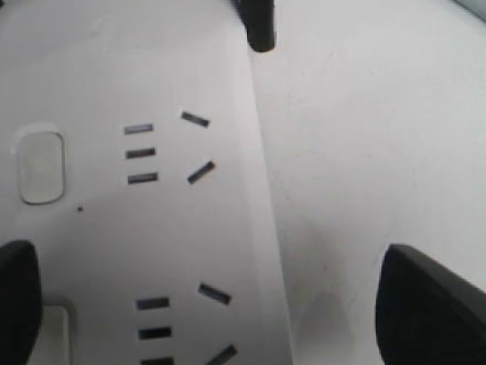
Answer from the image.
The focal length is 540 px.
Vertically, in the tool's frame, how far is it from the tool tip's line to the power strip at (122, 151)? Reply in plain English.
Move 3.2 cm up.
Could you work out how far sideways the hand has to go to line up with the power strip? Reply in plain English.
Roughly 1.9 cm left for the power strip.
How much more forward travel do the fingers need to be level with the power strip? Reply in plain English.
It's 1.6 cm.
